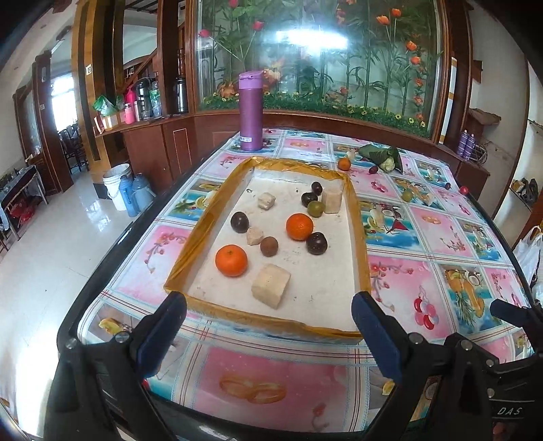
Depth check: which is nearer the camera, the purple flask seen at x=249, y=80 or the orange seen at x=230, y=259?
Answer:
the orange
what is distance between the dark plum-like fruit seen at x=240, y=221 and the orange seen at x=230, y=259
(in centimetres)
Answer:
7.3 centimetres
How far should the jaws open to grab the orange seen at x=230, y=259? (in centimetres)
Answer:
3.4 centimetres
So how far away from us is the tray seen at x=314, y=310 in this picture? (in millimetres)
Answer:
198 millimetres
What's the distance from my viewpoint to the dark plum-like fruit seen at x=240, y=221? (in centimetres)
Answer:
27.2 centimetres
